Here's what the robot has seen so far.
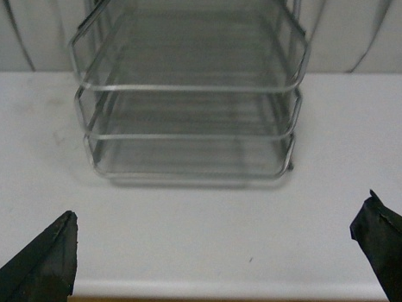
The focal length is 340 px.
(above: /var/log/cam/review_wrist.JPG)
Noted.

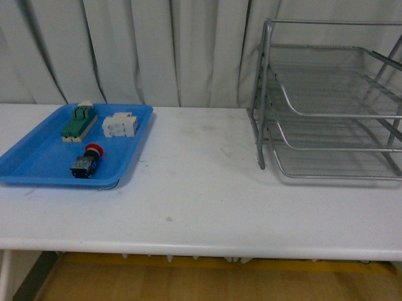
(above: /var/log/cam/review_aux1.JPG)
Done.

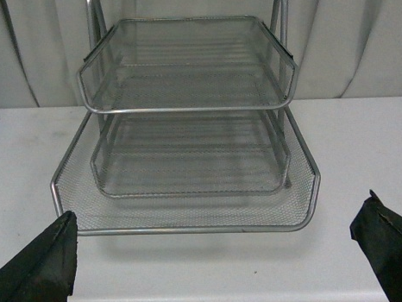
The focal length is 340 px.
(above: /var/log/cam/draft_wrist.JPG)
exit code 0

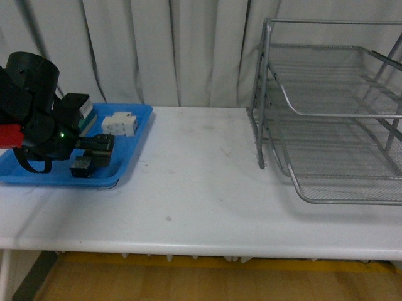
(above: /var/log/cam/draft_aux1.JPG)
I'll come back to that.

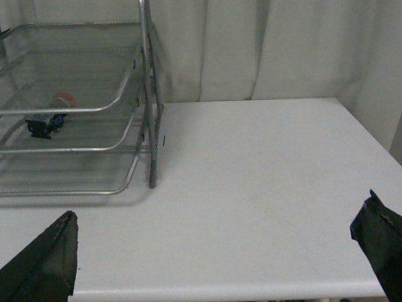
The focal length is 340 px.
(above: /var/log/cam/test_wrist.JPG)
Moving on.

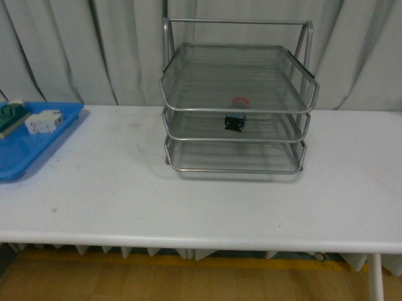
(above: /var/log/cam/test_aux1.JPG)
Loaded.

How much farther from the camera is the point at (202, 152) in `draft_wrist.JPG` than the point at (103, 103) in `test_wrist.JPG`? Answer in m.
0.179 metres

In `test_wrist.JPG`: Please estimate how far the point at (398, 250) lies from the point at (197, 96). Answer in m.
0.693 metres

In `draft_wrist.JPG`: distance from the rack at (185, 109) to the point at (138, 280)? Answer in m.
0.201 metres

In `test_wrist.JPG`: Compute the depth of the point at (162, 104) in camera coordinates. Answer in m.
0.760 metres

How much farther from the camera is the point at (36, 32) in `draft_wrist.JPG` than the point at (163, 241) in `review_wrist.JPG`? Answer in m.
0.223 metres

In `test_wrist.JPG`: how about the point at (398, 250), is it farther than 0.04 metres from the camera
yes

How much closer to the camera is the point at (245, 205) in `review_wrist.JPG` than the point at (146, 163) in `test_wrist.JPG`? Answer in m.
0.122 metres

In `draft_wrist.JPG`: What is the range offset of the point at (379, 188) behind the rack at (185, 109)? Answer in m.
0.153 metres

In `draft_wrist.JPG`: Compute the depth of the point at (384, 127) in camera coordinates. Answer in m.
0.686 metres

